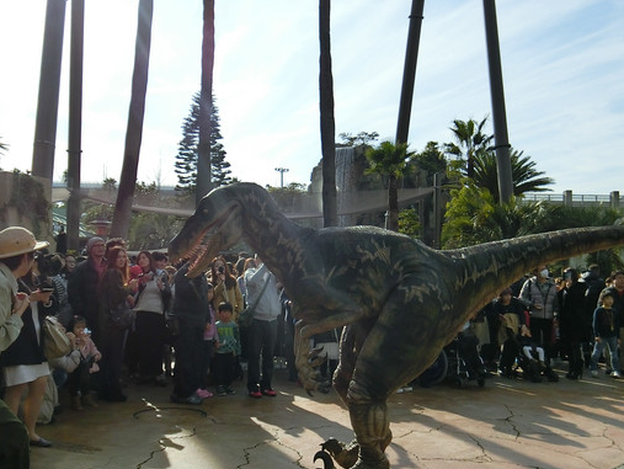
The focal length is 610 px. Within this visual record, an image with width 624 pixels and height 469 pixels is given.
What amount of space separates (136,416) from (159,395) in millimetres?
1020

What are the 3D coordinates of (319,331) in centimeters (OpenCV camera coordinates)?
(4, 50, 311)

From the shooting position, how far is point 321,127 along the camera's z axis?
13.1m

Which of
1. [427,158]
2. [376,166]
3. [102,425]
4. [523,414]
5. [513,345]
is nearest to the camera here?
[102,425]

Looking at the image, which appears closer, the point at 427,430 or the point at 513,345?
the point at 427,430

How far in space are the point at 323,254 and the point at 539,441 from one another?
278cm

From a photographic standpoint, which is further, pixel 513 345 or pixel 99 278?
pixel 513 345

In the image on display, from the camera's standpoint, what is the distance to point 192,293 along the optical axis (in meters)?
6.12

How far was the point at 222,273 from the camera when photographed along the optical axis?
784cm

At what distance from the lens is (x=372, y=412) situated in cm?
317

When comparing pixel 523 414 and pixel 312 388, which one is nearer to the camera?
pixel 312 388

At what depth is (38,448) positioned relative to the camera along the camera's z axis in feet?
13.6

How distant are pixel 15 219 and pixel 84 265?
2087mm

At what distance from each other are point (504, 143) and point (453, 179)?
14.5m

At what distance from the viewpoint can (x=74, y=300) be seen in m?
5.86

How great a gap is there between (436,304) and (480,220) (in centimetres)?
1331

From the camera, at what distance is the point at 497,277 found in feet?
11.3

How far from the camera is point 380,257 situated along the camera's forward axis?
320cm

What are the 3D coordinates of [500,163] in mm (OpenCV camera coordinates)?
(4634, -1762, 15218)

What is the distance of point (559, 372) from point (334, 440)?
6210 millimetres

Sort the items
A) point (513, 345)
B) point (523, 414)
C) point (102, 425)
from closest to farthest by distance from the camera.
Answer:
1. point (102, 425)
2. point (523, 414)
3. point (513, 345)

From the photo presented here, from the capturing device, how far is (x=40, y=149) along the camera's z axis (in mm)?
9027

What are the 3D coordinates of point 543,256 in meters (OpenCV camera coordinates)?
(1.30, 0.13, 3.50)
